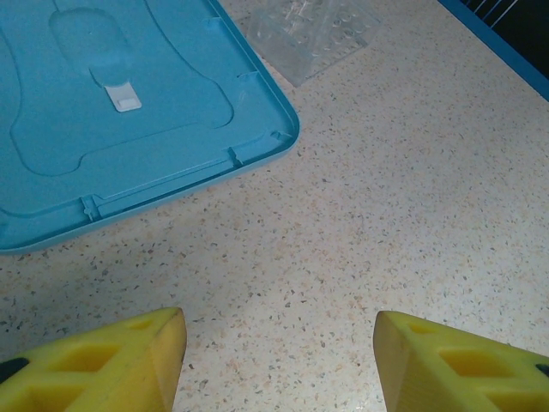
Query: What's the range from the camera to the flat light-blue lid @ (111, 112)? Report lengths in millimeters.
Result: 250 millimeters
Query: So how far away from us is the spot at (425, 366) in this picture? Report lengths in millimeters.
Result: 63 millimeters
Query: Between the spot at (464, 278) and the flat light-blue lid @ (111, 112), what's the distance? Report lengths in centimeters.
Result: 31.2 centimeters
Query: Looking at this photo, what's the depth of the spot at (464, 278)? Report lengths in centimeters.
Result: 27.8 centimeters
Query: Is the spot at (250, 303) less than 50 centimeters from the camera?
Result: Yes
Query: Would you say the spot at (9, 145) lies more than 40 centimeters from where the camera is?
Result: No
